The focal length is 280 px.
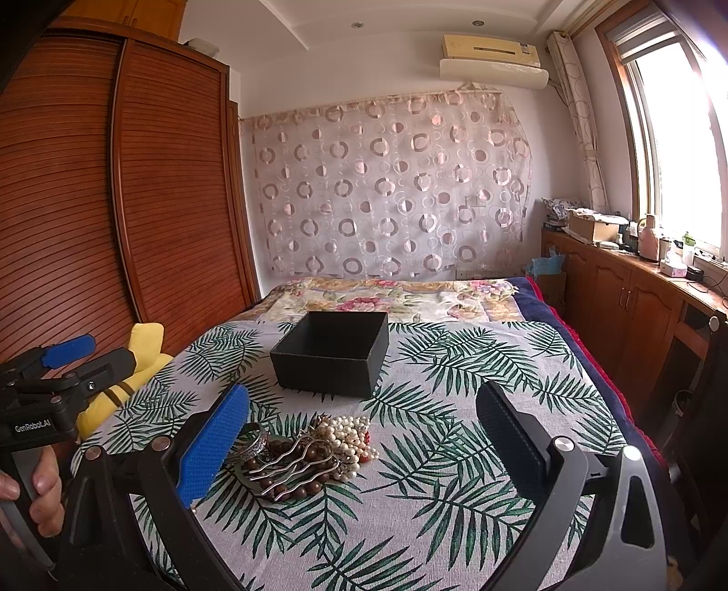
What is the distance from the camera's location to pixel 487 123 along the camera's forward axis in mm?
1654

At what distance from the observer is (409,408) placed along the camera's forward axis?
0.987 feet

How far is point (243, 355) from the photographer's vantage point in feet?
1.457

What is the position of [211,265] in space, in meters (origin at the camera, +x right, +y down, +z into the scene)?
(-0.721, -0.197, 1.189)

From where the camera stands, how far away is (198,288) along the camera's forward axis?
43.23 inches

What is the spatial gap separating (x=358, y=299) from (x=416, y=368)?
3.462ft

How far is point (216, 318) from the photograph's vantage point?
122.3 cm

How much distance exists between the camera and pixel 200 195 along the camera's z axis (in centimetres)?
106.4

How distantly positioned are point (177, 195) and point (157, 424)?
1.024 m

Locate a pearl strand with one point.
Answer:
(348,439)

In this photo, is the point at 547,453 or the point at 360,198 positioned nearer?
the point at 547,453

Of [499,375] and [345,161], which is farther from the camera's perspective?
[345,161]

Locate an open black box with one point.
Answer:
(334,353)

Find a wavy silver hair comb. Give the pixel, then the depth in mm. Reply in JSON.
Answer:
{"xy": [295, 462], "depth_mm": 220}

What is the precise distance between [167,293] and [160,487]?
113.1 centimetres

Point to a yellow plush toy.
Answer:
(135, 363)

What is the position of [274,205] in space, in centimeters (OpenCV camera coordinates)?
(-76.3, -86.8, 221.6)

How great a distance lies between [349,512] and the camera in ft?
0.613

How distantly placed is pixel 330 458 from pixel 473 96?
2.394 meters

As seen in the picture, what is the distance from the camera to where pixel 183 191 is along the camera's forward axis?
0.951 meters

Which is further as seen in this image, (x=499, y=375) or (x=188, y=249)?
(x=188, y=249)
